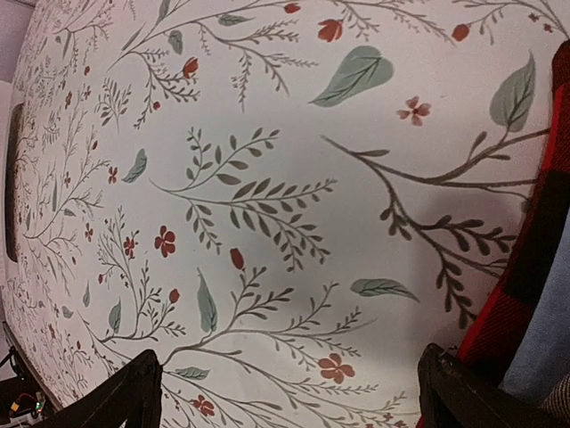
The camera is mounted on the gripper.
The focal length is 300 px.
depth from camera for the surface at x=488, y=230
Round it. about 9 cm
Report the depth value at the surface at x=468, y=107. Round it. about 9 cm
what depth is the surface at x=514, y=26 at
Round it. about 8 cm
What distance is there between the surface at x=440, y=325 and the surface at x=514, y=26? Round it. about 11 cm
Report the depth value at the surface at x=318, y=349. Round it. about 11 cm
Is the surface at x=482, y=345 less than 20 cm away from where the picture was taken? yes
